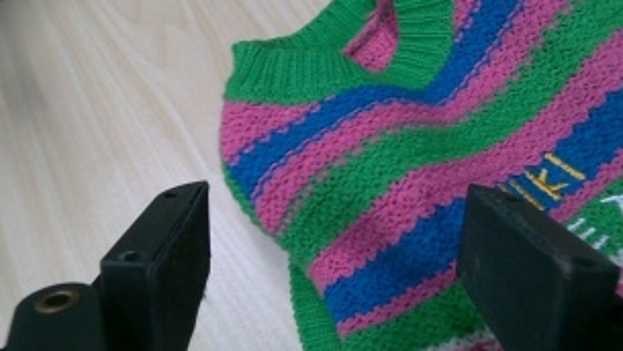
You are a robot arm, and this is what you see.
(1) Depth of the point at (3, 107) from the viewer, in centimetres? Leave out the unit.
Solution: 27
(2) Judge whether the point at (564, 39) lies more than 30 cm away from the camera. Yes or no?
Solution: no
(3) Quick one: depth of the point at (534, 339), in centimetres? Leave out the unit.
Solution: 7
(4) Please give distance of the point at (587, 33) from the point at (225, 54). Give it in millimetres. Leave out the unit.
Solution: 155
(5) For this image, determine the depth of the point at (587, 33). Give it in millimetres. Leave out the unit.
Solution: 153
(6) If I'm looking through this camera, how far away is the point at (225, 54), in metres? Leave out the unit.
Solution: 0.23
